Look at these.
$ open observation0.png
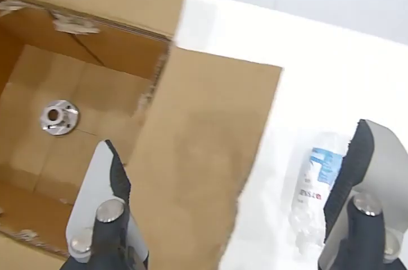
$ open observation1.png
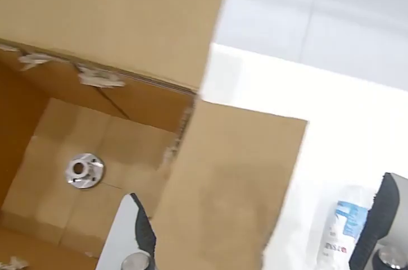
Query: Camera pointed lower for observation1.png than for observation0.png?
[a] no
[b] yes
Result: [a] no
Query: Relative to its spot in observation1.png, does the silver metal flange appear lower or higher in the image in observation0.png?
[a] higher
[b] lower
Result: [a] higher
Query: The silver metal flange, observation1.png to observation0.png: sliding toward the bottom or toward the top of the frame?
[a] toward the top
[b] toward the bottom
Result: [a] toward the top
